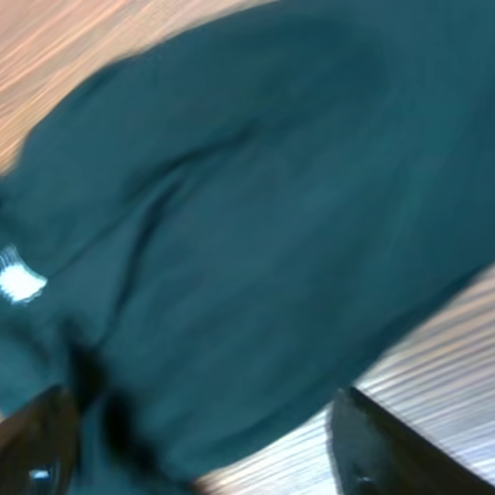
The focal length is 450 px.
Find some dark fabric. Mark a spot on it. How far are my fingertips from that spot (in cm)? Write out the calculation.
Where the fingertips would meet: pixel (200, 409), depth ≈ 9.5 cm
Dark fabric: pixel (277, 183), depth ≈ 27.3 cm
Forward = object depth - fingertip depth = 27.3 - 9.5 = 17.8 cm
Right of the fingertips ≈ 4.7 cm
Down from the fingertips ≈ -7.3 cm
Distance = sqrt(forward^2 + right^2 + down^2) = sqrt(17.8^2 + 4.7^2 + (-7.3)^2) = 19.8 cm
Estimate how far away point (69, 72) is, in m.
0.331
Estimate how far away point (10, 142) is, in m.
0.350
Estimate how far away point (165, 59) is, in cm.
29.6
